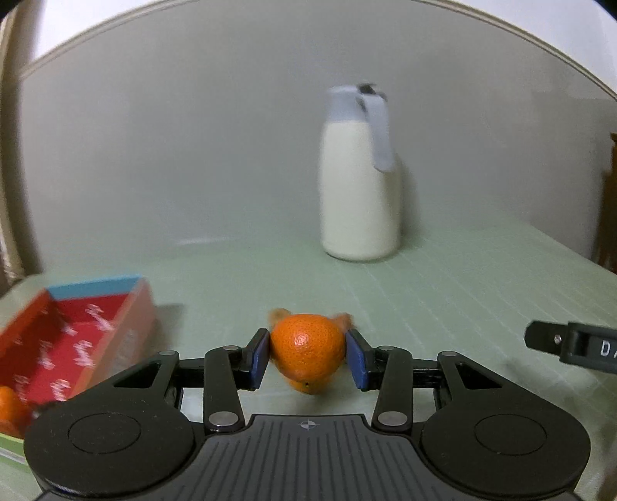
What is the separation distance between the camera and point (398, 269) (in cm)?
40.6

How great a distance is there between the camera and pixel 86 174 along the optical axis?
457 mm

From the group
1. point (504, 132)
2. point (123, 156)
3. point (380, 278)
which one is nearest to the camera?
point (380, 278)

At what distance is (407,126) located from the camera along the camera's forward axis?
48.7cm

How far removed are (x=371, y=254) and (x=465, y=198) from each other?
0.30 meters

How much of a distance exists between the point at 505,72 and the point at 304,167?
1.794ft

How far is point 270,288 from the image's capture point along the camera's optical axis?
378 mm

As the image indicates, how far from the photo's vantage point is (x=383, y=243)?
42.7 centimetres

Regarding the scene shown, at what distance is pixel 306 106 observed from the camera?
46.3 cm

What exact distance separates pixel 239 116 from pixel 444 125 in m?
0.40

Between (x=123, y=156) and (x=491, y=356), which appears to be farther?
(x=123, y=156)

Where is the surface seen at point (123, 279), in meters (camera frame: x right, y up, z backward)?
(-0.212, -0.016, -0.286)

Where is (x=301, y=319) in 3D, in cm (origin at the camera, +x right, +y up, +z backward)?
(-0.3, -2.6, -13.7)

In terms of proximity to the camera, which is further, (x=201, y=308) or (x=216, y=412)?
(x=201, y=308)

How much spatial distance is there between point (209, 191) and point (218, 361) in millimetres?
471

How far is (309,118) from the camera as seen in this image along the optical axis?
1.546 feet

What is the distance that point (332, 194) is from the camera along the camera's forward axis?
41.3 cm
